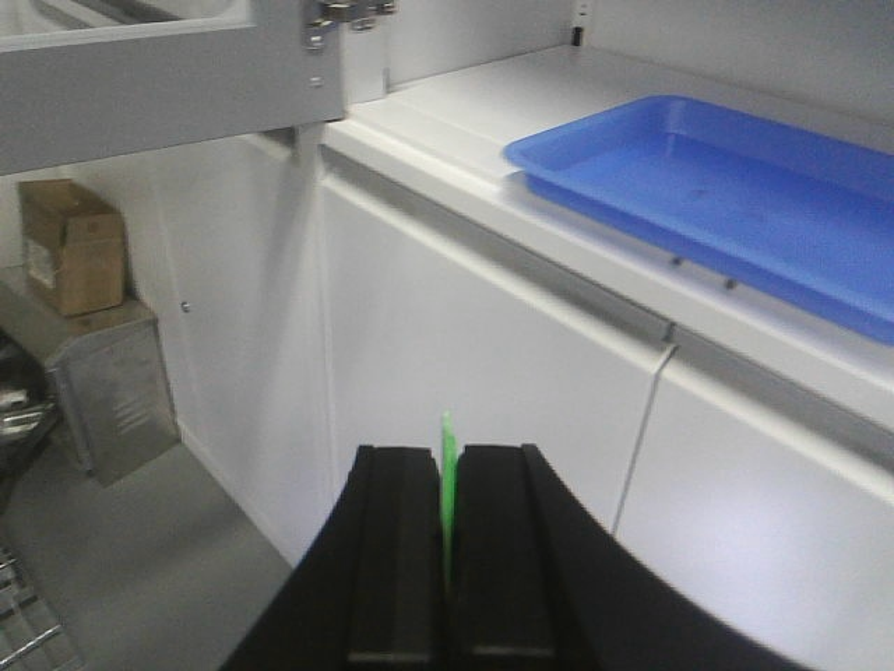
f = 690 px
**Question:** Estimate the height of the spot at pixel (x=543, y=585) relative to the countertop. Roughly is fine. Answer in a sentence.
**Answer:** Its height is 182 millimeters.

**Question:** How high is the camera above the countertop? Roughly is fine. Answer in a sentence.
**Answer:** The camera is at 262 millimeters.

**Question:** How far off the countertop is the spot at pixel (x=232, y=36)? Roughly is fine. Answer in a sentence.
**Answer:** Its height is 98 millimeters.

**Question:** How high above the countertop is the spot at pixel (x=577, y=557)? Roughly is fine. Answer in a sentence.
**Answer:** Its height is 186 millimeters.

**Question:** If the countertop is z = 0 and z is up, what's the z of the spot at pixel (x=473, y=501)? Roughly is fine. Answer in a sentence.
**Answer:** It's 176 millimeters up.

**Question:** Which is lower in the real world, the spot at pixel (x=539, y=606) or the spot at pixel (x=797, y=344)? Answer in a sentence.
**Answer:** It's the spot at pixel (x=797, y=344).

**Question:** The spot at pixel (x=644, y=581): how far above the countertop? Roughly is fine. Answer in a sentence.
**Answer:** It's 188 millimeters up.

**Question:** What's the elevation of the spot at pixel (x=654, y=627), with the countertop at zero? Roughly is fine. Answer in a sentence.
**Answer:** It's 192 millimeters up.

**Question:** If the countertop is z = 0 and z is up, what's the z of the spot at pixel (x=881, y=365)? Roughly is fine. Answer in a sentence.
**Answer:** Its height is 0 millimeters.

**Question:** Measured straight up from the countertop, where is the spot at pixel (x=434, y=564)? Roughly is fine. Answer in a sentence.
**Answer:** It's 181 millimeters up.

